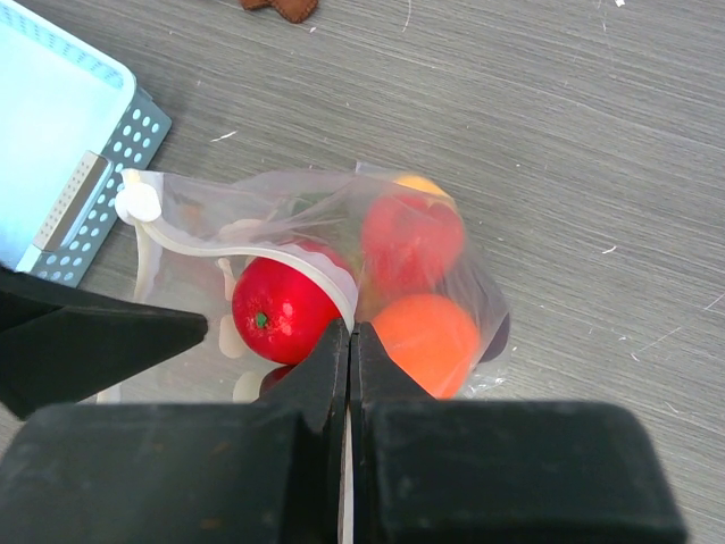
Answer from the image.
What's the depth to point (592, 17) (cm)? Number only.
37.7

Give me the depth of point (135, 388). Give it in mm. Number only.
387

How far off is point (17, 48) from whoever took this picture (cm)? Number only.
41.1

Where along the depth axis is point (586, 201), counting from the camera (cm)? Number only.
36.9

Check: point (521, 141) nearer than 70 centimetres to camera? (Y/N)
Y

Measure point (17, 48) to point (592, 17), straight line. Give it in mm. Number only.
517

